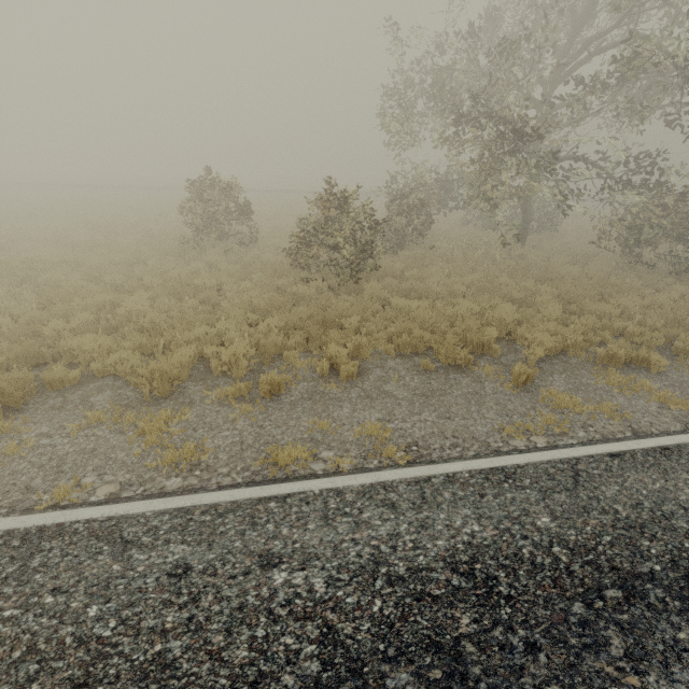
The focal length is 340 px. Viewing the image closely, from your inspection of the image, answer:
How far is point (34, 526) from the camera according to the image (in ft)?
11.8

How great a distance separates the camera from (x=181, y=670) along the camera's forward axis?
2.57 meters

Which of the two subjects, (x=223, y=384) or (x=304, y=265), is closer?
(x=223, y=384)

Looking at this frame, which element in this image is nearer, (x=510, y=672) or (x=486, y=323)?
(x=510, y=672)

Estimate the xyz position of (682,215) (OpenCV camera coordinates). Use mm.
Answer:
(11519, -4391, 11758)

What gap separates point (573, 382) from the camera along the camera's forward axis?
667cm

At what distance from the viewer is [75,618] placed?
2848mm

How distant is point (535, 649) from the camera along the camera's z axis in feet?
8.96

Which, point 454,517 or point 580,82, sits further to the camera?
point 580,82

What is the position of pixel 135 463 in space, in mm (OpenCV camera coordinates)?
(-2787, 1584, 4586)

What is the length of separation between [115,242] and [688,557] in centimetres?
1855

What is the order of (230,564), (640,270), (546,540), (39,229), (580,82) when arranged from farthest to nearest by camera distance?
(39,229) > (640,270) > (580,82) > (546,540) > (230,564)

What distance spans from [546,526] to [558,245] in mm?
16785

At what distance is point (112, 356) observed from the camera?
6.25 metres

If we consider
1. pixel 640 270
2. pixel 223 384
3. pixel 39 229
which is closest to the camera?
pixel 223 384

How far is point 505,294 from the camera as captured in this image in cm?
1033

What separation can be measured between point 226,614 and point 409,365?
5.10 m

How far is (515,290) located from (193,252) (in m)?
11.9

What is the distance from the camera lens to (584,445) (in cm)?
497

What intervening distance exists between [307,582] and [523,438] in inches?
148

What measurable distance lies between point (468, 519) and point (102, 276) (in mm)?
11895

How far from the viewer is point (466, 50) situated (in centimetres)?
1378

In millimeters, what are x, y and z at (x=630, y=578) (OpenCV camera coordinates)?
(2693, 2206, 3246)
